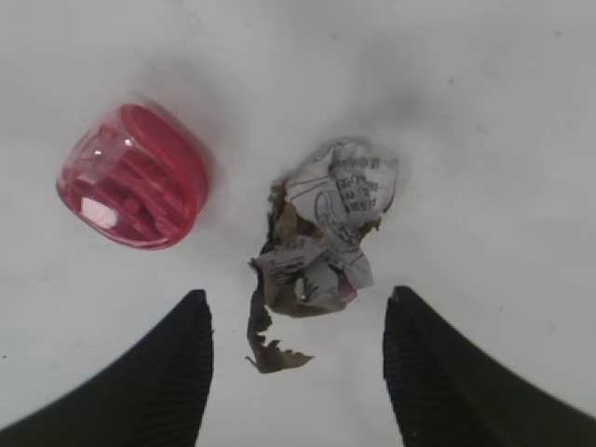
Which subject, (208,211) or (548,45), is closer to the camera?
(548,45)

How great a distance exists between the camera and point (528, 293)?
163 mm

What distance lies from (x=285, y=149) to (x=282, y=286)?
1.69 inches

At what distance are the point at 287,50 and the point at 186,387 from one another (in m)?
0.092

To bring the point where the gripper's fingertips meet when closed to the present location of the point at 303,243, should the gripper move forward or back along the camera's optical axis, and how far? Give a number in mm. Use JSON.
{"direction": "forward", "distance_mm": 20}

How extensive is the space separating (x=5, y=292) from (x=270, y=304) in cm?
11.3

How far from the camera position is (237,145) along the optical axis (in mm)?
145

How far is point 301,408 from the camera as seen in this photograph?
19.5cm

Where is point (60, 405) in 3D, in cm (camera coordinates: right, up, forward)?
(-3.7, -3.1, 7.1)

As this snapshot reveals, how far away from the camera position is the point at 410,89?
13.5cm

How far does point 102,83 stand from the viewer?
0.457ft

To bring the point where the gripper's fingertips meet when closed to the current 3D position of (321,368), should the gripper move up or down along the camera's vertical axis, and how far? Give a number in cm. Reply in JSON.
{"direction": "down", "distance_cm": 4.0}

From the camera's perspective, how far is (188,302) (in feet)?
0.354

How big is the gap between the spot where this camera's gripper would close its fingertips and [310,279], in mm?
15

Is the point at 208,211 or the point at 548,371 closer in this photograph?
the point at 208,211

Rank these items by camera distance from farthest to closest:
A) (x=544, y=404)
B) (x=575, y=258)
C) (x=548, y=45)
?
(x=575, y=258) > (x=548, y=45) > (x=544, y=404)

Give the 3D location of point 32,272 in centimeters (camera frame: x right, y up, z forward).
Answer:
(-10.0, -2.5, 17.2)

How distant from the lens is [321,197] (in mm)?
141

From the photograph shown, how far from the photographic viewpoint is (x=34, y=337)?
0.609 ft

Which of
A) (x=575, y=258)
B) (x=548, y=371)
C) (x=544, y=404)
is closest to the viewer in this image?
(x=544, y=404)

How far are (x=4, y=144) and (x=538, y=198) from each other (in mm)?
173

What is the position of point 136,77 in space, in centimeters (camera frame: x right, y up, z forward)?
(-4.9, 3.8, 13.8)

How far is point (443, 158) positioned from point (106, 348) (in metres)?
0.149

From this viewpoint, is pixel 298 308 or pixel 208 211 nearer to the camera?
pixel 298 308

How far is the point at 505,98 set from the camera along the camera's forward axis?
13.4 cm

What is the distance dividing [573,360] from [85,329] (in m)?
0.190

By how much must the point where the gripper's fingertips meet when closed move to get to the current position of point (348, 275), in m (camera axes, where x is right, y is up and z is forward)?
(0.016, 0.005, 0.015)
